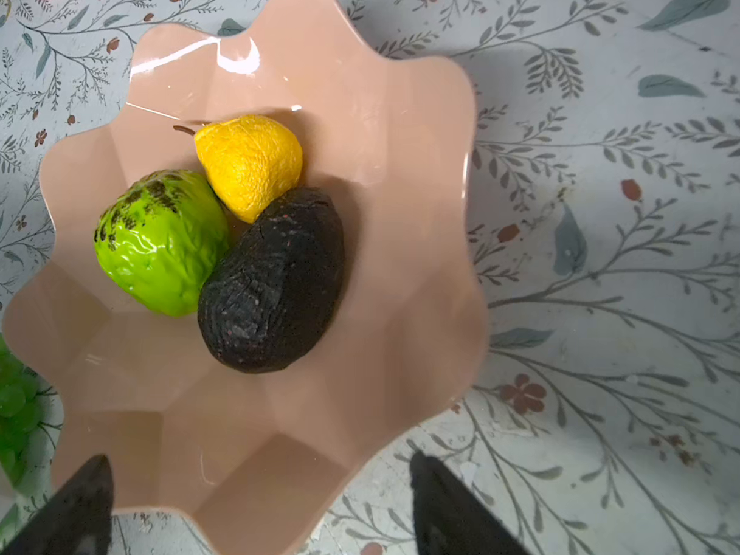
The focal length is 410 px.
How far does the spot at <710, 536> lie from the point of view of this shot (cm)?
The camera is separated from the spot at <710, 536> by 18.4 cm.
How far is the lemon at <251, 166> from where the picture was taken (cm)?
Measured from the camera, the lemon at <251, 166> is 18.8 cm away.
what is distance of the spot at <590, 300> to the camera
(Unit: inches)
From where the picture was taken, the spot at <590, 300> is about 8.1 in away.
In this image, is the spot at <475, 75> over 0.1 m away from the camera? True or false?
True
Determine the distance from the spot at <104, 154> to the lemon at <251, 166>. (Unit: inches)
In the real scene, the spot at <104, 154> and the lemon at <251, 166> are separated by 4.6 in, point to point.
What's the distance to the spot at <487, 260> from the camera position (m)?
The depth of the spot at <487, 260> is 0.216 m.
